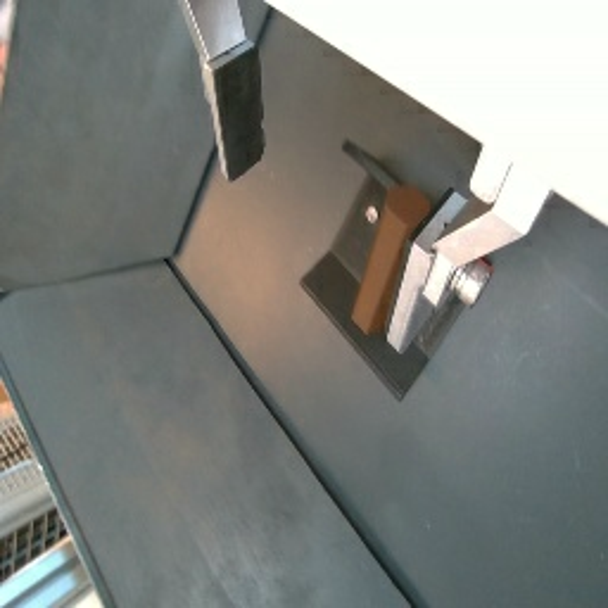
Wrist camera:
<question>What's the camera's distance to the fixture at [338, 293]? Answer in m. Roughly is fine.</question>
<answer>Estimated at 0.34 m.</answer>
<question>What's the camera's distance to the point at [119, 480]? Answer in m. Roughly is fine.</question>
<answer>Estimated at 0.38 m.</answer>
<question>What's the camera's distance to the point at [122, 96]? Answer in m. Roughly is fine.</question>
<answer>Estimated at 0.39 m.</answer>
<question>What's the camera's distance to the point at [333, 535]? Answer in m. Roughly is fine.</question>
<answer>Estimated at 0.36 m.</answer>
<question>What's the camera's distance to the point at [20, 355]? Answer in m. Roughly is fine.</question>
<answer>Estimated at 0.43 m.</answer>
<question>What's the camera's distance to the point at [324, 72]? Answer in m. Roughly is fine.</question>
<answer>Estimated at 0.36 m.</answer>
